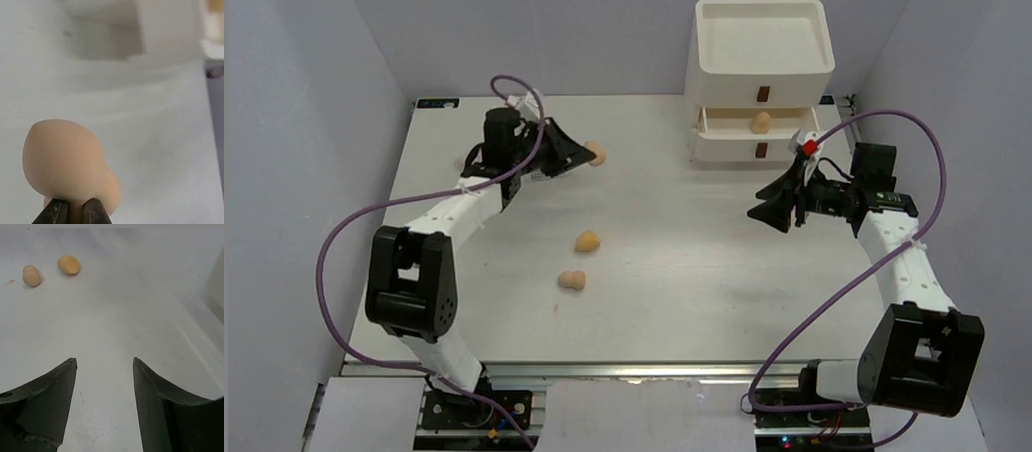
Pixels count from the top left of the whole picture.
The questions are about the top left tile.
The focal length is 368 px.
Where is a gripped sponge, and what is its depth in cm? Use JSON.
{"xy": [64, 160], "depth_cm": 13.8}
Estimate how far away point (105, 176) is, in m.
0.149
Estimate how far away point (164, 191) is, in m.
0.566
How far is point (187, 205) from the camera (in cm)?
62.6
